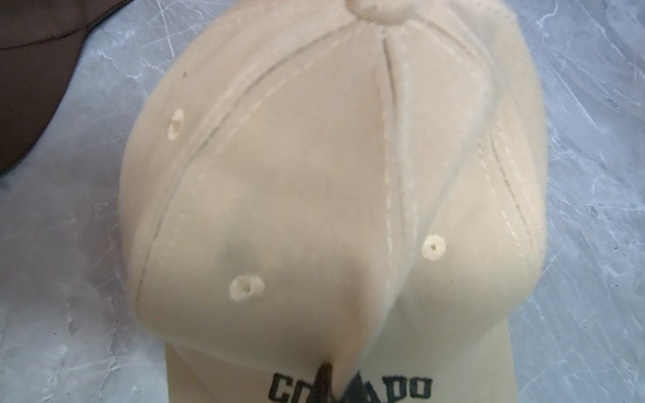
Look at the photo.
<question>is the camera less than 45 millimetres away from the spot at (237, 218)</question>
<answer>No</answer>
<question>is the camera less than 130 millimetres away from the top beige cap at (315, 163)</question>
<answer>Yes</answer>
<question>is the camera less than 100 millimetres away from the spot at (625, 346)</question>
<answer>No</answer>
